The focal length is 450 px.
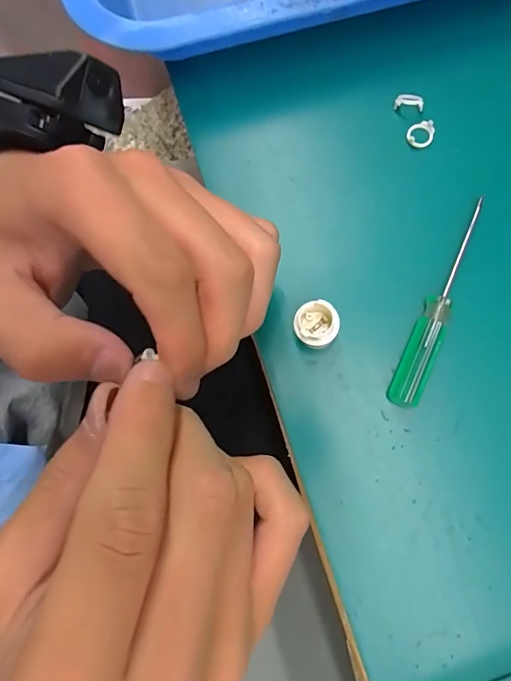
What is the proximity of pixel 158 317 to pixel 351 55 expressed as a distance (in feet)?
0.726

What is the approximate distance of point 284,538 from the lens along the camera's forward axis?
0.149 m

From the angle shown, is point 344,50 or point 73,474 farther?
point 344,50

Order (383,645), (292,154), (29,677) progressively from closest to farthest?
(29,677) → (383,645) → (292,154)

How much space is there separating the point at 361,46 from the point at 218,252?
196 millimetres

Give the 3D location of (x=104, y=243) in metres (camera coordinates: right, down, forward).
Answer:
(-0.042, -0.029, 0.138)

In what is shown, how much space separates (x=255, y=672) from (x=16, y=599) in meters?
0.897

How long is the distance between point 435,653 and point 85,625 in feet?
0.545

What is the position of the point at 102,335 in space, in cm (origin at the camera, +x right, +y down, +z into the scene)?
(-4.7, -0.2, 15.3)

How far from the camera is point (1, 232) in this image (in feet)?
0.517

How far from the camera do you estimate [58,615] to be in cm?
10.5

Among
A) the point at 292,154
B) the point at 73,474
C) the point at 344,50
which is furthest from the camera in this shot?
the point at 292,154

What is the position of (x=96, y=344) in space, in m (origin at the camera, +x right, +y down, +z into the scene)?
(-0.048, 0.001, 0.151)

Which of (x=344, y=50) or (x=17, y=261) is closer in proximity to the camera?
(x=17, y=261)

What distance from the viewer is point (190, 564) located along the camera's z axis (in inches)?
4.60

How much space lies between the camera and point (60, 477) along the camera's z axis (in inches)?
5.35

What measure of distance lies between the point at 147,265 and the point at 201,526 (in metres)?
0.073

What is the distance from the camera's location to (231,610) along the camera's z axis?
0.132 m

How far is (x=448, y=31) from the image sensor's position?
9.55 inches

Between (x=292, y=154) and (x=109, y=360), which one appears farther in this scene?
(x=292, y=154)

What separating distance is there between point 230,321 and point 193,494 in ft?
0.195

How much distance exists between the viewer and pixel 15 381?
12.75 inches

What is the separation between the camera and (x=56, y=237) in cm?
15.3
